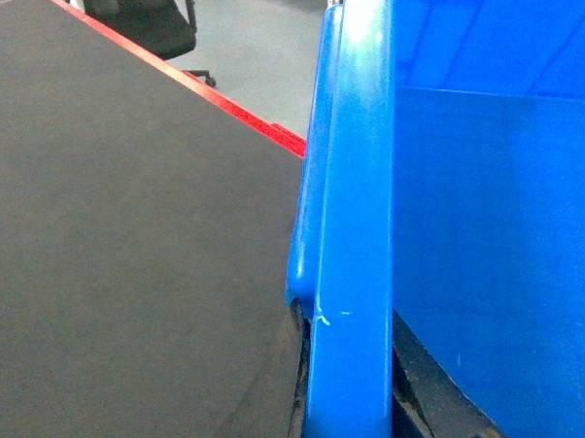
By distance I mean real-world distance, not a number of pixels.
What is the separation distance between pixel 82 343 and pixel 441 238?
0.36 m

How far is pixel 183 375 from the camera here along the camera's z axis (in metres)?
0.38

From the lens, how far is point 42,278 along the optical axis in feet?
1.52

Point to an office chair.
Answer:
(140, 14)

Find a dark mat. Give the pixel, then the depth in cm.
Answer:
(130, 253), 48.3 cm

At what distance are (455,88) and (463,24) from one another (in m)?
0.06

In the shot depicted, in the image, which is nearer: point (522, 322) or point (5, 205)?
point (522, 322)

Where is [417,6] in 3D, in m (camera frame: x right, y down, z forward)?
(0.076, -0.129, 0.237)

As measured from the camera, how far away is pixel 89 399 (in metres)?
0.36

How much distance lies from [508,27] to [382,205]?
233 millimetres

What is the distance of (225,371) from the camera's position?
377 millimetres

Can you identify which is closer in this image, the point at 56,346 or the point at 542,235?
the point at 542,235

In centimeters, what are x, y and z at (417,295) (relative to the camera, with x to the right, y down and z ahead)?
(7.6, 4.7, 23.6)

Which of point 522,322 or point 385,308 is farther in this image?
point 522,322

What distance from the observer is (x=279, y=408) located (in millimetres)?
66

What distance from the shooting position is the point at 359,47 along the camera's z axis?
3.98 inches

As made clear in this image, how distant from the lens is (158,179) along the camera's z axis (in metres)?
0.58

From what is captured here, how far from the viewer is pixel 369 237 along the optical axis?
7.8 centimetres

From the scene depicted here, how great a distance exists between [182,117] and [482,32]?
54.9cm
